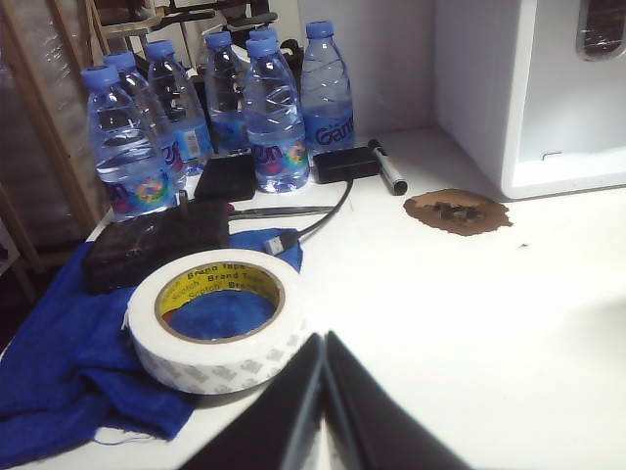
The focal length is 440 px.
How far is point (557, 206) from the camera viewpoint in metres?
0.424

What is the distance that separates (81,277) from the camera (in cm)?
38.6

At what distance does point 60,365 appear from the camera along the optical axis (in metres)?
0.311

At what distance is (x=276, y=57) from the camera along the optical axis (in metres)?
0.470

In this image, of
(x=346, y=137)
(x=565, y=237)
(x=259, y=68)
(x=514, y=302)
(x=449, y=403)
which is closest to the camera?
(x=449, y=403)

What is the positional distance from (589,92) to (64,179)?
1757 mm

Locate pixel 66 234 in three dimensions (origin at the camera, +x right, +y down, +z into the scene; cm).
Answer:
(-104.8, -0.7, 183.3)

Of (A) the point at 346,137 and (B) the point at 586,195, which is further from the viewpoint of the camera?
(A) the point at 346,137

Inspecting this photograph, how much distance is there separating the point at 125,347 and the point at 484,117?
15.15 inches

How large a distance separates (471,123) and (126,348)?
0.406 metres

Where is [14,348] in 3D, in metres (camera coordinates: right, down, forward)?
(-0.238, 0.087, 0.345)

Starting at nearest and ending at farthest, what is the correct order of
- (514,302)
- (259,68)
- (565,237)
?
(514,302) < (565,237) < (259,68)

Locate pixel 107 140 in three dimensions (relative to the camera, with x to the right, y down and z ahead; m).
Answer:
(-0.208, -0.093, 0.434)

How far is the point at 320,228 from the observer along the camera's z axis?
0.447m

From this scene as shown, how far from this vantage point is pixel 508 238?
1.290 ft

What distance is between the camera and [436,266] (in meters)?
0.373

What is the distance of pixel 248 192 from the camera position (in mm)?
532

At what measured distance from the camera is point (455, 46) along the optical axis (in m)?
0.509

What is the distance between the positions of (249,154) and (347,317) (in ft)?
1.106

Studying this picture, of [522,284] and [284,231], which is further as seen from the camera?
[284,231]

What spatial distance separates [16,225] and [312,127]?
5.265 ft

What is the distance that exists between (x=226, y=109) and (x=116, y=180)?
0.192m

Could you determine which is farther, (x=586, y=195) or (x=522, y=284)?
(x=586, y=195)
